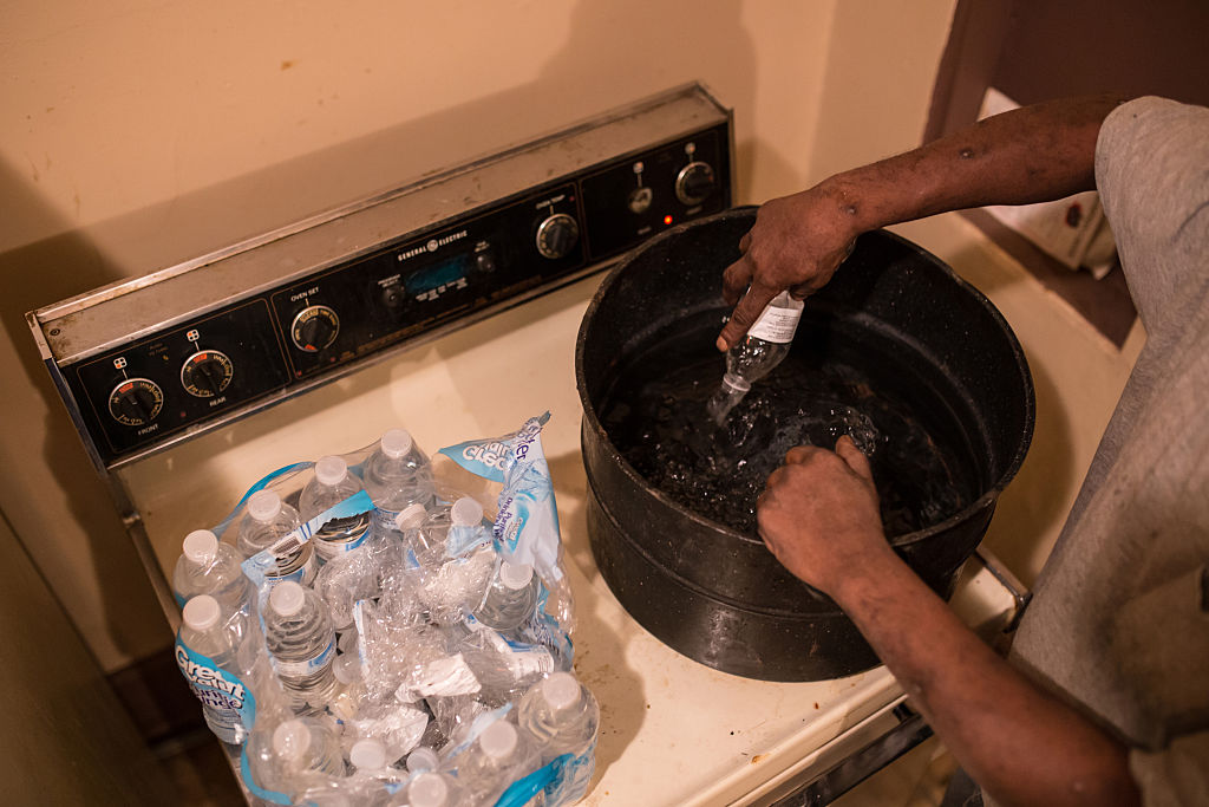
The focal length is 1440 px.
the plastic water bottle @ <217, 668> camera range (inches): 44.9
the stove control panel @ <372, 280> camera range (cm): 135.2
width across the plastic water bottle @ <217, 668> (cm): 5.2
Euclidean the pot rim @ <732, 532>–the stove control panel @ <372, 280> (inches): 17.7
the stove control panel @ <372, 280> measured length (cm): 67.3
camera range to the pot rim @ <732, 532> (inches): 43.8
